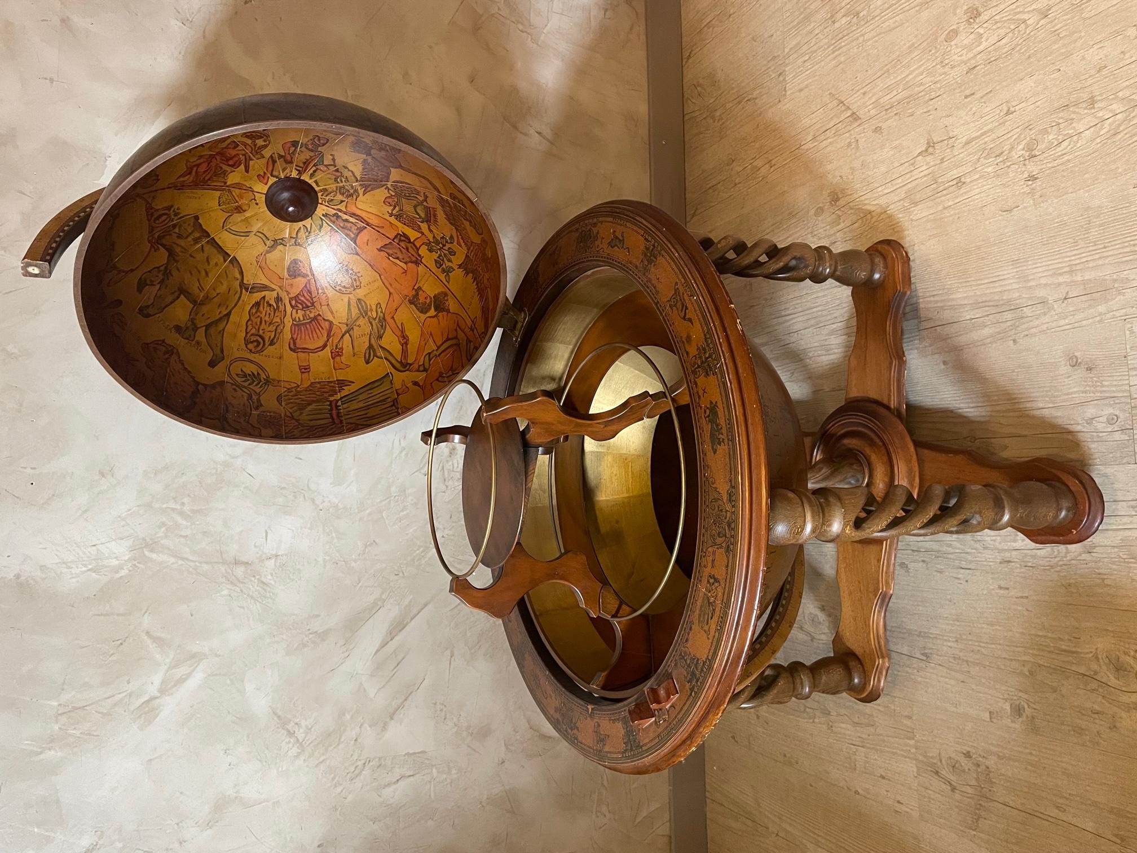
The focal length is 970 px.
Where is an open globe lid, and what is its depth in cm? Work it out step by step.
Location: (287, 272)
Opposite edges: (75, 268), (502, 272)
Apparent size = √((502 - 75)² + (272 - 268)²) = 427 px
Actual size ≈ 45.5 cm
Distance = focal length × actual size / apparent size = 970 × 45.5 / 427 = 103.4 cm
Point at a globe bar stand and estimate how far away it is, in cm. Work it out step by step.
Location: (887, 471)
Opposite edges: (853, 253), (880, 693)
Apparent size = √((880 - 853)² + (693 - 253)²) = 441 px
Actual size ≈ 44.1 cm
Distance = focal length × actual size / apparent size = 970 × 44.1 / 441 = 97.0 cm
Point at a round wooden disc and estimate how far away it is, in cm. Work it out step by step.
Location: (720, 488)
Opposite edges: (656, 210), (670, 761)
Apparent size = √((670 - 656)² + (761 - 210)²) = 551 px
Actual size ≈ 46.4 cm
Distance = focal length × actual size / apparent size = 970 × 46.4 / 551 = 81.7 cm
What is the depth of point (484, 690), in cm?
125.2
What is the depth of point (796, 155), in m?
1.161
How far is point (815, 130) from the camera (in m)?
1.130
